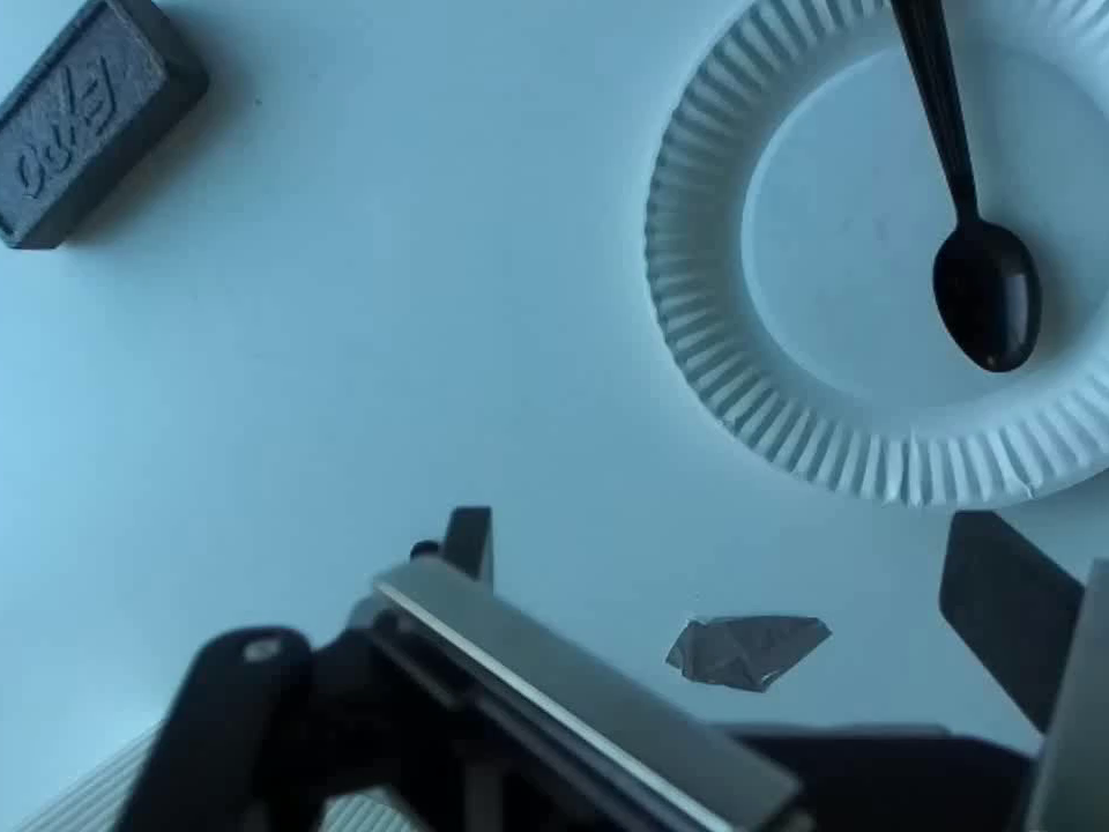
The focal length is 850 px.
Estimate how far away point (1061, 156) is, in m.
0.315
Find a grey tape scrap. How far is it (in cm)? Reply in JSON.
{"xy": [749, 650], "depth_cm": 39.1}
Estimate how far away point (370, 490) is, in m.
0.425
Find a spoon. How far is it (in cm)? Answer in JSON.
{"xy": [989, 296], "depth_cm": 32.0}
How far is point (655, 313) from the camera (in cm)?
35.0
